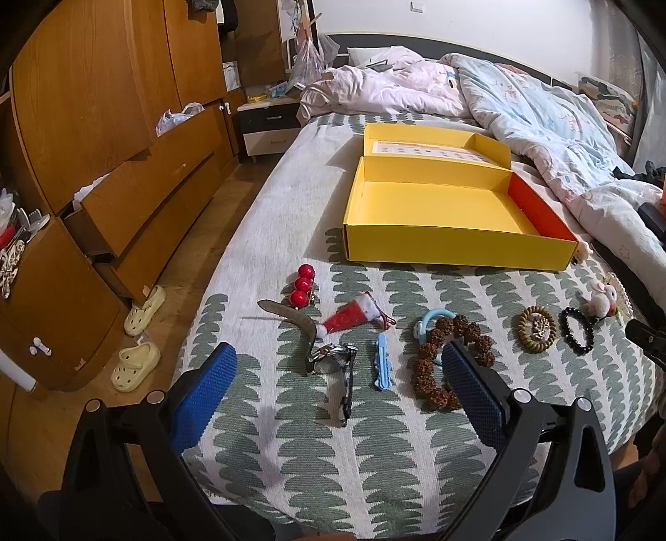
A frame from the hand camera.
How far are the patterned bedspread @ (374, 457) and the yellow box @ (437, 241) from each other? 23 cm
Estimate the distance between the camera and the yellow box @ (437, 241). 28 cm
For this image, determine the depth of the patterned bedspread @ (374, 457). 17 cm
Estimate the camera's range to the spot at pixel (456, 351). 9 cm
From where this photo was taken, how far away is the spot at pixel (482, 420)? 7 cm
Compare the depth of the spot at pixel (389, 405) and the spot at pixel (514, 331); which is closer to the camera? the spot at pixel (389, 405)
